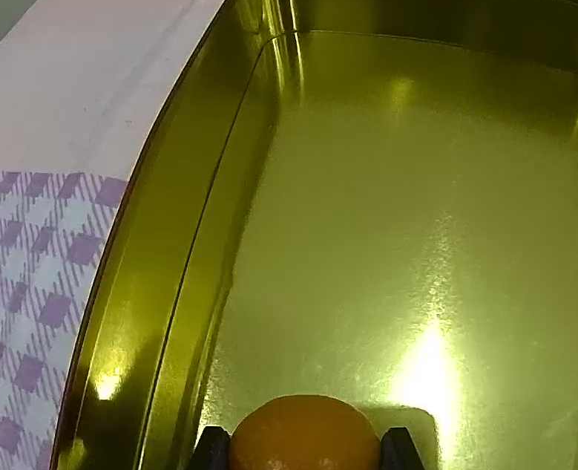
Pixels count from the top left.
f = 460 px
- the point at (153, 198) z distance from camera: 13 cm
- true distance the point at (56, 404) to the point at (214, 396): 6 cm
- the point at (430, 136) camera distance: 17 cm
- estimated 3D distance, the point at (120, 102) to the point at (87, 151): 3 cm
- the point at (87, 151) rearward offset from the point at (56, 404): 5 cm
- camera range to the point at (246, 318): 15 cm
- farther-by the point at (120, 102) vs the point at (214, 396): 7 cm
